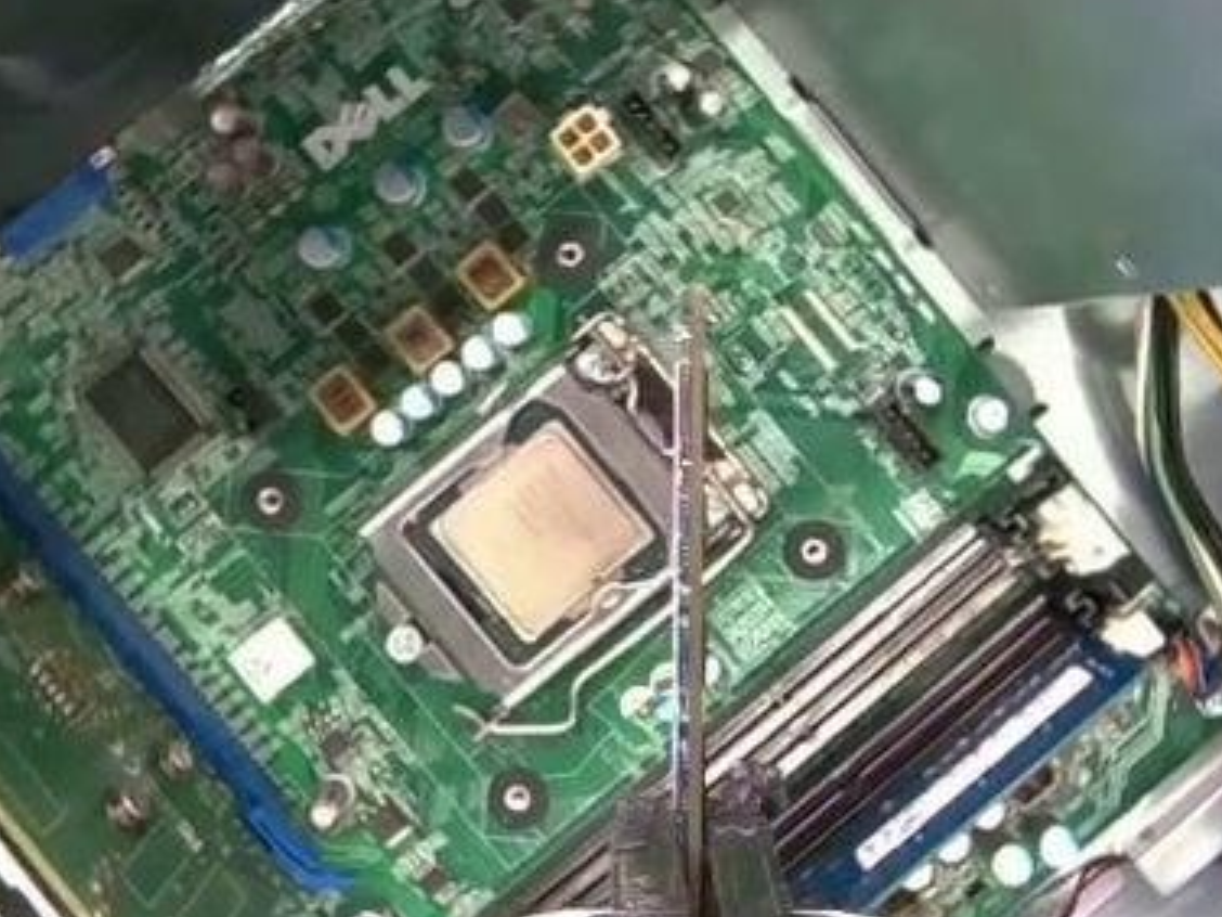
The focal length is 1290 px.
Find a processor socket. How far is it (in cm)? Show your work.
Location: (524, 547)
Opposite edges: (429, 641), (660, 437)
Size in the image = sqrt((660 - 429)^2 + (641 - 437)^2) = 308 px
Real size: about 5.9 cm
Depth = focal length * real size / size in the image = 1290 * 5.9 / 308 = 24.7 cm
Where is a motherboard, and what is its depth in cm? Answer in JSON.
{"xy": [219, 508], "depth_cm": 25.1}
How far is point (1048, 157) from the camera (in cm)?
18.4
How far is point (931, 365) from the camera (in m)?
0.26
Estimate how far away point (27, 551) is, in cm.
23.5
